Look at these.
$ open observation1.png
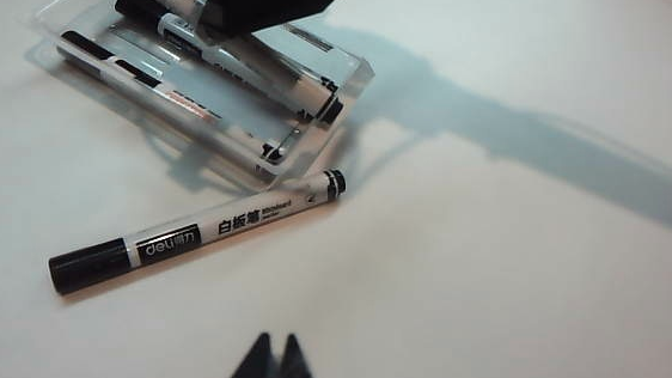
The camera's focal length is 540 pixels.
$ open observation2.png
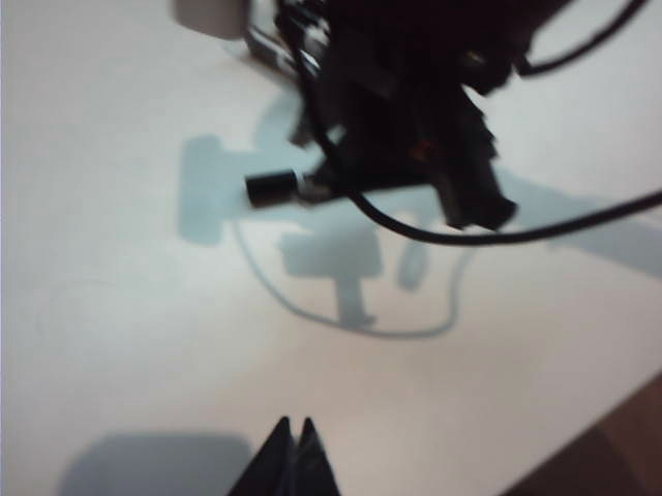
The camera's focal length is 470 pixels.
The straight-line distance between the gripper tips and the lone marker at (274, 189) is 21.5 centimetres.
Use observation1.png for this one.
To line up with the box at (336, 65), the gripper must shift right.
